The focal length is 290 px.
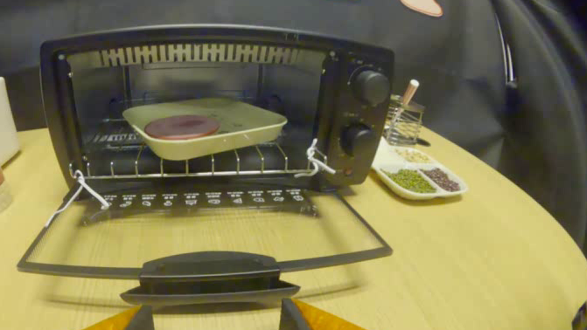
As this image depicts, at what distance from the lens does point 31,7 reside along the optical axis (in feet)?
0.953

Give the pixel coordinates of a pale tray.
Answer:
(250, 128)

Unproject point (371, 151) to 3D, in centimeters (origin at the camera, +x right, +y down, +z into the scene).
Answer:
(8.9, -1.8, 30.9)

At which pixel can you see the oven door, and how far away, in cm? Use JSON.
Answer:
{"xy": [207, 230], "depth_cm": 24.2}

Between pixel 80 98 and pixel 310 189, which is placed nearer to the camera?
pixel 80 98

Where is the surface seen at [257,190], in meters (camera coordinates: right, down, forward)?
(-0.035, 0.029, 0.274)

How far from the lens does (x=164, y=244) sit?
0.213 meters

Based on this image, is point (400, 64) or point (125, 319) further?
point (400, 64)

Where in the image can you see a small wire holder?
[404, 121]

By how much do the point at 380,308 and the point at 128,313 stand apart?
180 mm

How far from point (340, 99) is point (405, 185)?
0.169 meters

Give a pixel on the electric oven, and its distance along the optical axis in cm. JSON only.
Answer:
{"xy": [356, 120], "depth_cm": 28.6}

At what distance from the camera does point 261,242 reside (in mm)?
237

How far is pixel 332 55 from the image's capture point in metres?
0.251

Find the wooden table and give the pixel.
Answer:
[488, 277]

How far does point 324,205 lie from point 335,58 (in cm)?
17.2

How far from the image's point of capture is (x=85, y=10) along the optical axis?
0.358 metres

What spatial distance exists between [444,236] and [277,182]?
0.213 m

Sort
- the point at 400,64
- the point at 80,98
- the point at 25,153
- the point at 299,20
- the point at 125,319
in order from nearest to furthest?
1. the point at 125,319
2. the point at 80,98
3. the point at 25,153
4. the point at 299,20
5. the point at 400,64

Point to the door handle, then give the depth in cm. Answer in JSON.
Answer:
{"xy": [210, 277], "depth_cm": 15.0}

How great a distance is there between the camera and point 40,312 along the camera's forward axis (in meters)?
0.112

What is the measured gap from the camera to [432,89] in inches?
28.27

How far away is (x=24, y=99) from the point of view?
14.59 inches
